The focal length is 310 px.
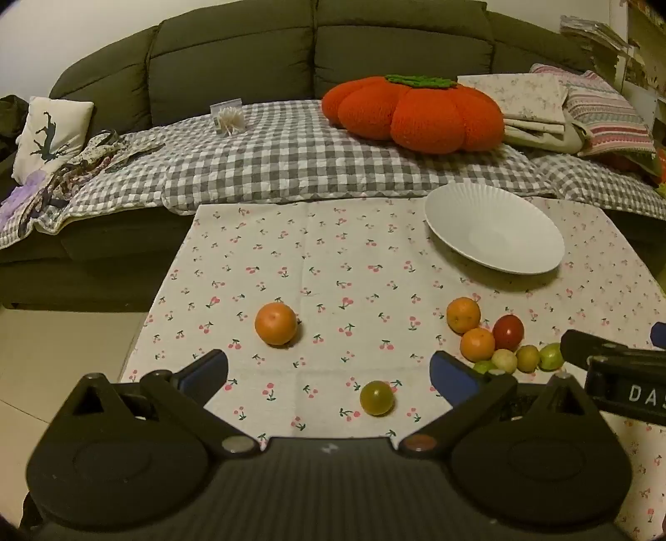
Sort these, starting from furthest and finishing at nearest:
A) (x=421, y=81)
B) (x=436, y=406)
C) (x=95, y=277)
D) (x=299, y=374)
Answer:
(x=95, y=277)
(x=421, y=81)
(x=299, y=374)
(x=436, y=406)

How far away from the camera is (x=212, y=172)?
1.550ft

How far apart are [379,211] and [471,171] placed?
0.196 meters

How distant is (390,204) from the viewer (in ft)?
1.537

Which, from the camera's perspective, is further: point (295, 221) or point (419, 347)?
point (295, 221)

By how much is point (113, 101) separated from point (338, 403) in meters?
1.172

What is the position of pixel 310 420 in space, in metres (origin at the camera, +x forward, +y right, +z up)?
(0.241, -0.015, -0.118)

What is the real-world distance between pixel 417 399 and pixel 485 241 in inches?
10.31

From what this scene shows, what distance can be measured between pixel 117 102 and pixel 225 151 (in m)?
0.728

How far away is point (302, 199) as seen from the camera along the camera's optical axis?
18.61 inches

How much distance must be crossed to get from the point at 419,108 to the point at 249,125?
1.317 ft

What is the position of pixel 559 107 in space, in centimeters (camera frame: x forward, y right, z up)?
(50.5, 55.9, 42.0)

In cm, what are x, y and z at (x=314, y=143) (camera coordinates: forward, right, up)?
(49.8, -2.5, 23.6)

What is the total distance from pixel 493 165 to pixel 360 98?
0.889ft

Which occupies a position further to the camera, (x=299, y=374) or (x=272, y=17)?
(x=272, y=17)

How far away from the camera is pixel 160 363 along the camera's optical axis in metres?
0.280

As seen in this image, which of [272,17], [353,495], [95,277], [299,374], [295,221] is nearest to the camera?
[353,495]

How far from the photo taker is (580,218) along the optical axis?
42.8 centimetres

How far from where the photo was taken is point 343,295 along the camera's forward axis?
343 millimetres

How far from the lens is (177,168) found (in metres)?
0.483

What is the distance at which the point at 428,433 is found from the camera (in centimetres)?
6.4

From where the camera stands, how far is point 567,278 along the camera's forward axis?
0.338m

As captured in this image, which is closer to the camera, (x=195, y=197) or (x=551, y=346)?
(x=551, y=346)
